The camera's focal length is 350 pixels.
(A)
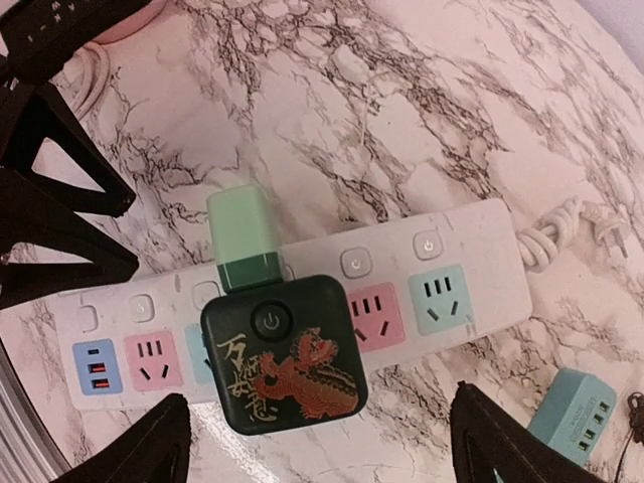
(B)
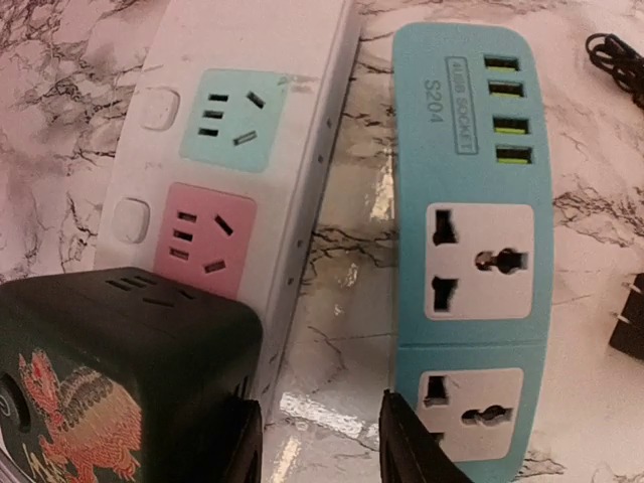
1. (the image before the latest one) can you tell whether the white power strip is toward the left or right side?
Right.
